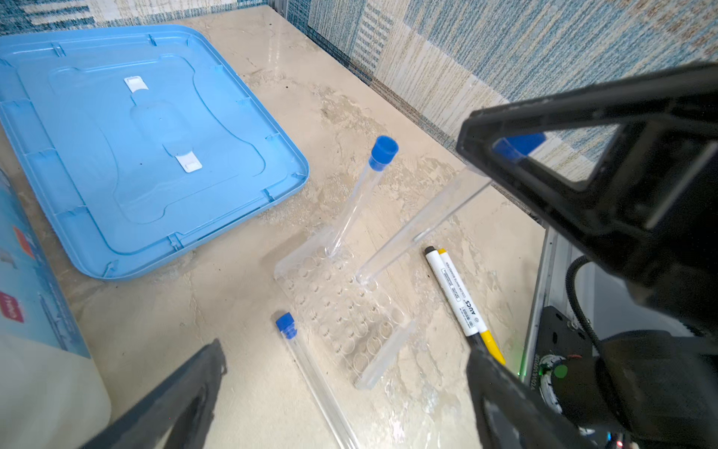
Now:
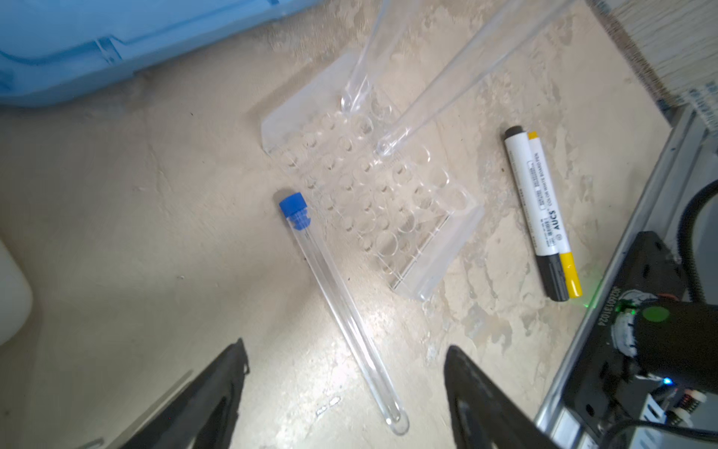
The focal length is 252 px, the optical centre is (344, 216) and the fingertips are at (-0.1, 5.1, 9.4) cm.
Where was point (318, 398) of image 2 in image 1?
out of view
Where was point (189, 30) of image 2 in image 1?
[221, 222]
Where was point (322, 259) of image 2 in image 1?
[306, 359]
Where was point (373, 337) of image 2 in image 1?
[349, 420]
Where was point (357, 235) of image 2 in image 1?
[330, 340]
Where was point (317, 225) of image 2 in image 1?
[302, 333]
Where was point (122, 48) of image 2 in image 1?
[183, 239]
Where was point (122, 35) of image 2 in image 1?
[183, 231]
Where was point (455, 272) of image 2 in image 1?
[406, 358]
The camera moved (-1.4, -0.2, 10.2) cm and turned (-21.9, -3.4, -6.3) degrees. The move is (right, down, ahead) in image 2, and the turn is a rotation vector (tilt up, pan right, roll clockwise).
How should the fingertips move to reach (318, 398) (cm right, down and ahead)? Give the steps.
Same point in image 1: out of view, so can't triangulate
Depth by eye ≈ 15.9 cm
Right of the camera ≈ -1.6 cm
Down from the camera ≈ 10.7 cm
From the fingertips = (right, down, depth) - fingertips = (-1.6, 10.7, 15.9) - (-0.1, 5.1, 9.4) = (-1.5, 5.6, 6.5) cm
If I closed now, would that point be between the fingertips? no
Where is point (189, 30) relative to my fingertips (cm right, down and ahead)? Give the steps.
Same point in image 1: (221, 222)
Lens distortion: small, but non-square pixels can throw off triangulation
Depth by eye ≈ 15.9 cm
Right of the camera ≈ -9.8 cm
Down from the camera ≈ -11.0 cm
From the fingertips = (right, down, depth) - fingertips = (-9.8, -11.0, 15.9) - (-0.1, 5.1, 9.4) = (-9.7, -16.1, 6.5) cm
If I closed now, would that point be between the fingertips? no
